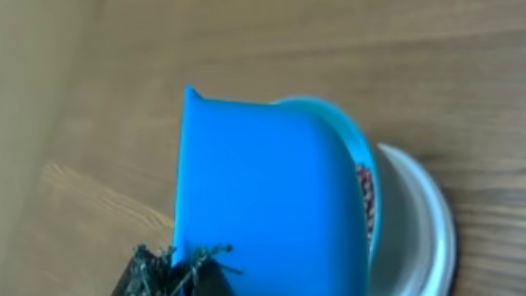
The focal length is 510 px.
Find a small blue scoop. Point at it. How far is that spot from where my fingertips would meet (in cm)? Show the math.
Where the fingertips would meet: at (187, 281), depth ≈ 9.5 cm
Small blue scoop: at (267, 198), depth ≈ 11.8 cm
Forward = object depth - fingertip depth = 11.8 - 9.5 = 2.3 cm
Right of the fingertips ≈ 1.9 cm
Down from the fingertips ≈ -1.0 cm
Distance = sqrt(forward^2 + right^2 + down^2) = sqrt(2.3^2 + 1.9^2 + (-1.0)^2) = 3.1 cm
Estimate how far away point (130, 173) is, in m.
0.738
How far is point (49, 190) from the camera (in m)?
0.959
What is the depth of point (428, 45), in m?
0.417
